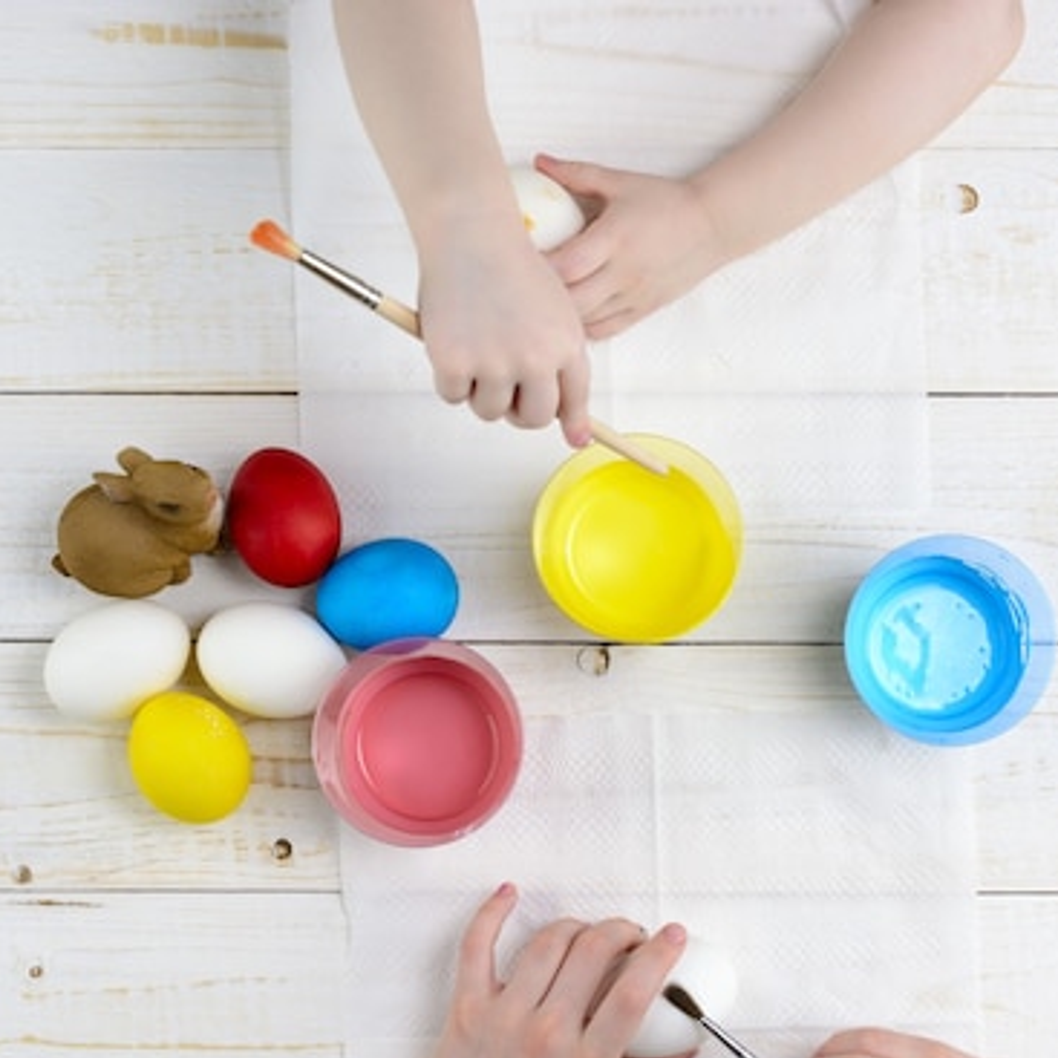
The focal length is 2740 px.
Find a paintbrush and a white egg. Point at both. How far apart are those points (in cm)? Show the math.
Paintbrush: at (410, 324), depth ≈ 96.1 cm
White egg: at (269, 658), depth ≈ 104.5 cm
Gap across the image ≈ 13.3 cm
Depth gap = 104.5 - 96.1 = 8.4 cm
Distance = sqrt(gap across the image^2 + depth gap^2) = sqrt(13.3^2 + 8.4^2) = 15.7 cm
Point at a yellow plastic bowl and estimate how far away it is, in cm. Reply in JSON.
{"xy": [638, 543], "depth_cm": 107.2}
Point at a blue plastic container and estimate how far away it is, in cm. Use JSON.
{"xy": [949, 641], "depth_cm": 107.5}
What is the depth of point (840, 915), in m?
1.08
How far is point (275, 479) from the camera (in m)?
1.05
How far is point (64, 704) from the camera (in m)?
1.06
